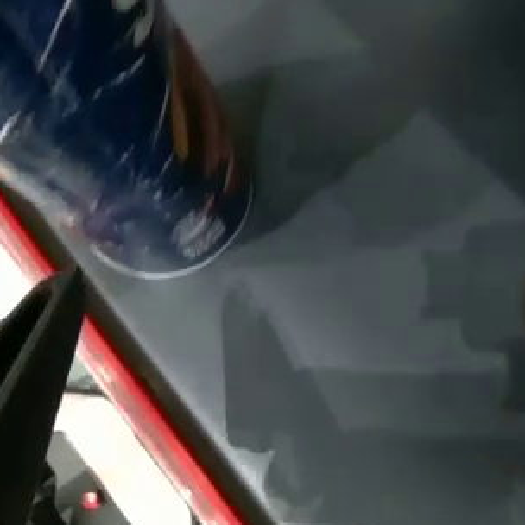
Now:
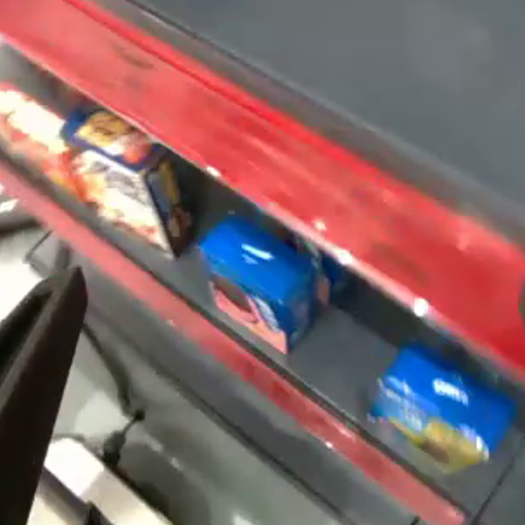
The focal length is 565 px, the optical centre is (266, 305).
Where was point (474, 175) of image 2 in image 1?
out of view
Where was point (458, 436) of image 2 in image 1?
out of view
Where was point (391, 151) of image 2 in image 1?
out of view
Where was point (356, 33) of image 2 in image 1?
out of view
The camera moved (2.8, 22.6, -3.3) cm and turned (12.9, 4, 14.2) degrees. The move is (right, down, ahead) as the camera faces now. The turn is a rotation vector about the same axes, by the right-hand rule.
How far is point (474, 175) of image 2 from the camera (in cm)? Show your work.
Same point in image 1: out of view, so can't triangulate
Estimated depth ≈ 18.7 cm
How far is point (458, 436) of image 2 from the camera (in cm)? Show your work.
Same point in image 1: out of view, so can't triangulate
Estimated depth ≈ 42.2 cm
